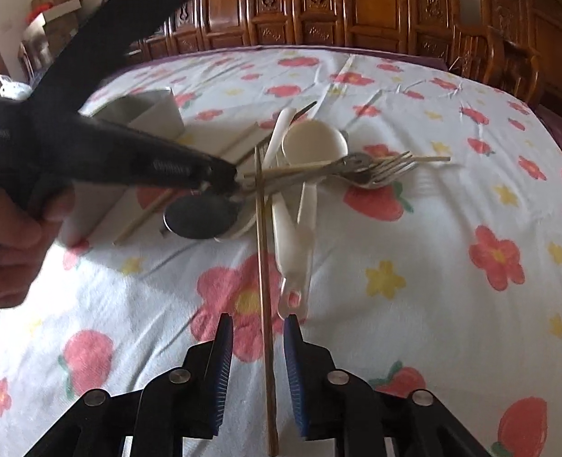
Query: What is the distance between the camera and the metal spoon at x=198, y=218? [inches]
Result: About 7.5 in from the camera.
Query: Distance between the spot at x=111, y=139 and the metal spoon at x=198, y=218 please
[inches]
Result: ~4.4 in
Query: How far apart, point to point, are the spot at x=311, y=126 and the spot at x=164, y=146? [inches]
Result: It's about 6.4 in.
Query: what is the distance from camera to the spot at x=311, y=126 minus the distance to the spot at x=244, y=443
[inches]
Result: Around 5.1 in deeper.
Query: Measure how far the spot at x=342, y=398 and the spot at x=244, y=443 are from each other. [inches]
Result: 3.0 in or so.
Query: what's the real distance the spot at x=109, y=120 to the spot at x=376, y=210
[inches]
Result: About 13.8 in apart.
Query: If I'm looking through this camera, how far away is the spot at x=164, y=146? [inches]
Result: The spot at x=164, y=146 sits about 3.9 in away.
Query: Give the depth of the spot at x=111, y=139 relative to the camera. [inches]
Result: 3.2 in, roughly.
